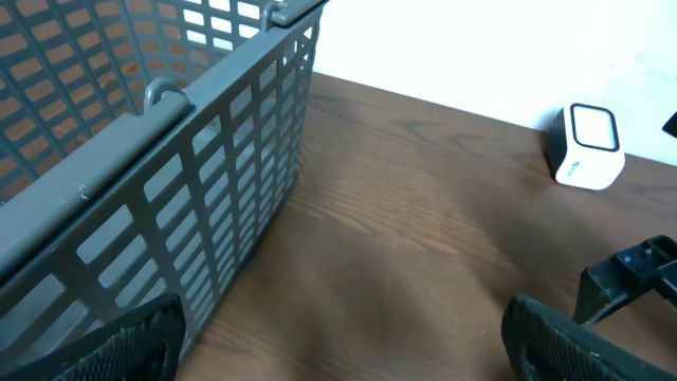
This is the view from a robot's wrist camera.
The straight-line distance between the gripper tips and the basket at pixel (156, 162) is 92 mm.
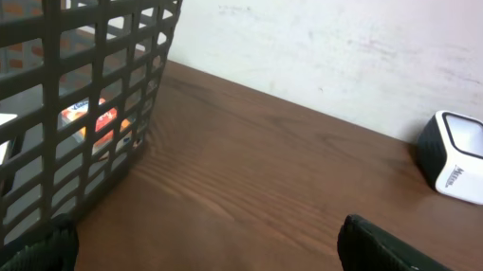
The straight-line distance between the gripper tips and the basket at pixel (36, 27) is 96 mm.
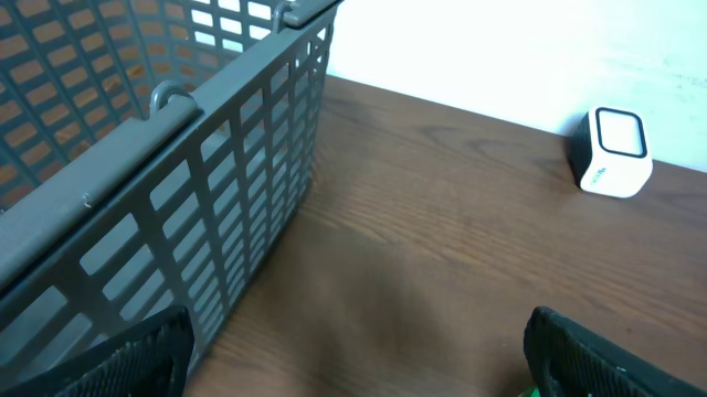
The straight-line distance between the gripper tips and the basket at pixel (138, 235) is 108 mm.
